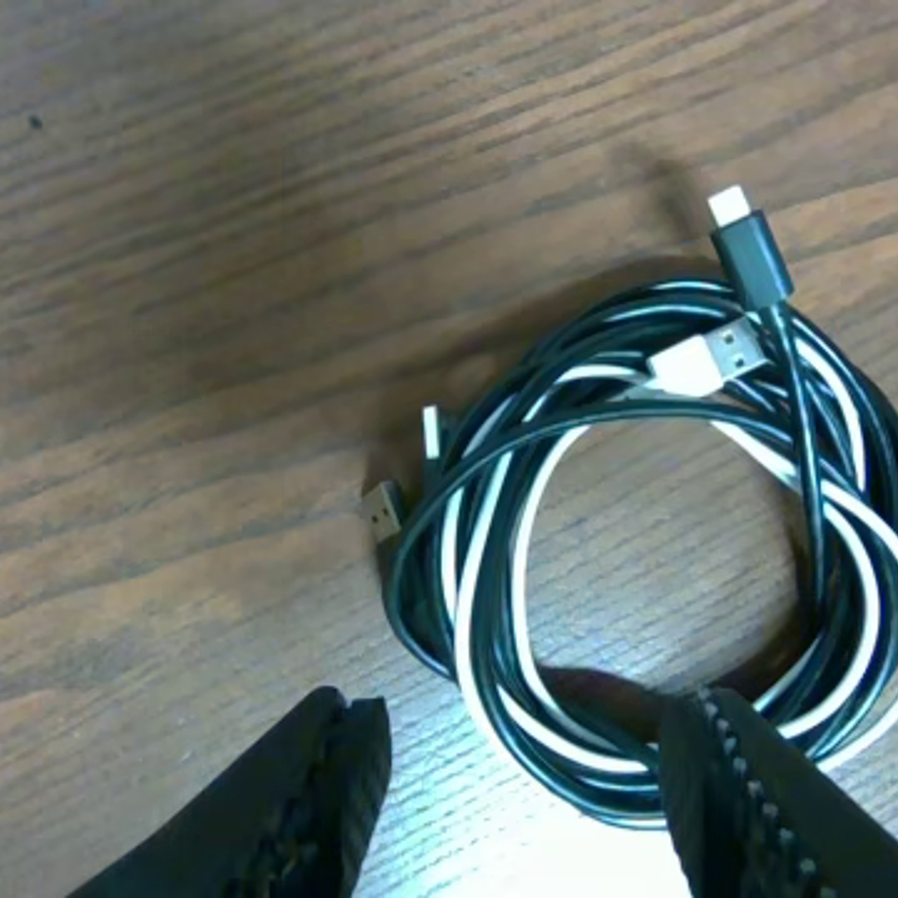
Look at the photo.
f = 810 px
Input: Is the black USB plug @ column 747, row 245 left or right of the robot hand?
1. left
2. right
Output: 2.
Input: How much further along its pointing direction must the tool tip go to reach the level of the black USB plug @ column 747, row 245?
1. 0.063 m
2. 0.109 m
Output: 2.
